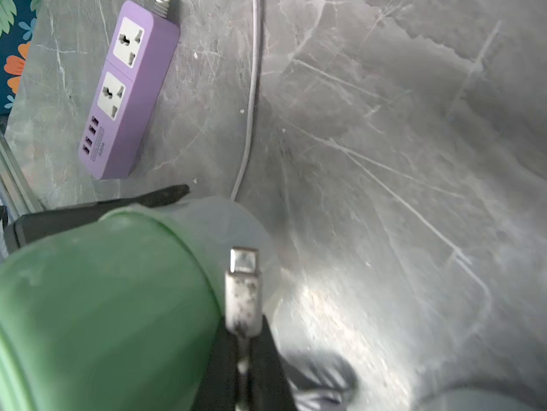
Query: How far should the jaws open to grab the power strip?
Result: 0.058 metres
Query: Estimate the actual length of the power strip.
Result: 0.152 metres
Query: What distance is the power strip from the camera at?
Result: 0.245 metres
